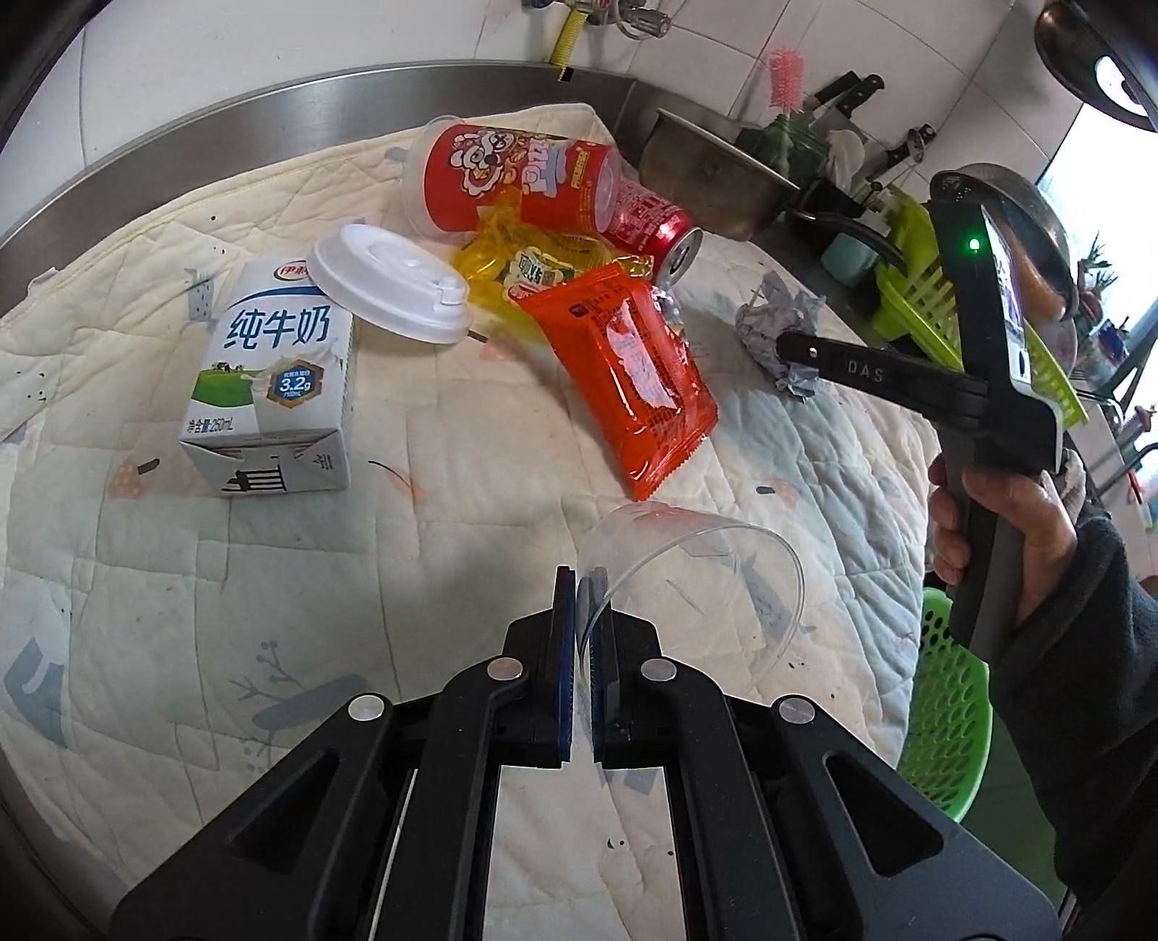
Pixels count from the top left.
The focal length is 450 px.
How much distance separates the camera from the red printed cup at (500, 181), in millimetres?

206 millimetres

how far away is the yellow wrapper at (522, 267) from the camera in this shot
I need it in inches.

8.2 inches

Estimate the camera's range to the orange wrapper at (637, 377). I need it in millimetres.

194 millimetres

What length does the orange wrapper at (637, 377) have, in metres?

0.103 metres

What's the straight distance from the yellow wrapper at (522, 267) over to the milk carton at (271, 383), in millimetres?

134 millimetres

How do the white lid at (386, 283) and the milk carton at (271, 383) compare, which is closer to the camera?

the milk carton

